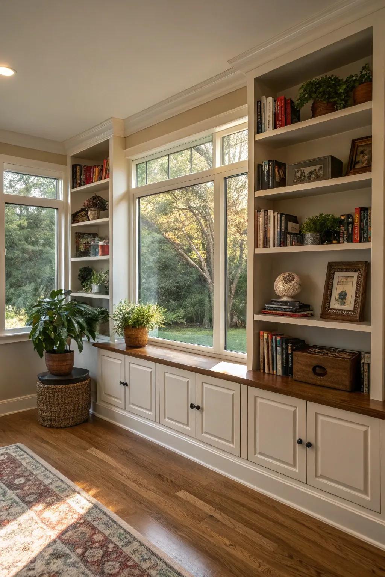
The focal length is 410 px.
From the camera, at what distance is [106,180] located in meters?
4.04

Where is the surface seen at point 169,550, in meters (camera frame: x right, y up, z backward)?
(-0.11, -1.29, -2.02)

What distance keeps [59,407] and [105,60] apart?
279cm

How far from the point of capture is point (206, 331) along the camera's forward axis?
3.43 m

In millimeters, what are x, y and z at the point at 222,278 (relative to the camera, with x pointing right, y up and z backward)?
(240, 79, -3260)

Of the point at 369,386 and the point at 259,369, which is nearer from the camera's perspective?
the point at 369,386

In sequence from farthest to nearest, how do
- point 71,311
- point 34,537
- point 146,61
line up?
point 71,311 > point 146,61 > point 34,537

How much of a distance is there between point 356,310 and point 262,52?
1.71m

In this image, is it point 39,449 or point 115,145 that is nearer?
point 39,449

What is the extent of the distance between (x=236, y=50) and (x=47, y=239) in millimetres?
2778

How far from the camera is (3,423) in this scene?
3824 mm

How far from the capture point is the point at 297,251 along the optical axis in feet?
8.24

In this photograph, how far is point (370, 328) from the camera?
2160mm

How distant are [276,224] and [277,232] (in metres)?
0.05

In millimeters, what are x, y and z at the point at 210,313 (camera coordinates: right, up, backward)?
(150, -206, -3385)

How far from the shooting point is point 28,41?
255 cm

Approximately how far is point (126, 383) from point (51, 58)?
2557 mm

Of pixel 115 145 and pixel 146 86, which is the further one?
pixel 115 145

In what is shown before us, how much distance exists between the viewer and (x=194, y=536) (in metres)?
2.13

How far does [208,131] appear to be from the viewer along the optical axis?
3.24m

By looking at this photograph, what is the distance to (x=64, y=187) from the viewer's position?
15.0ft

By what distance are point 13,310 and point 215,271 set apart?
2236 mm

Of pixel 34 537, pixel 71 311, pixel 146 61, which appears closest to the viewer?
pixel 34 537
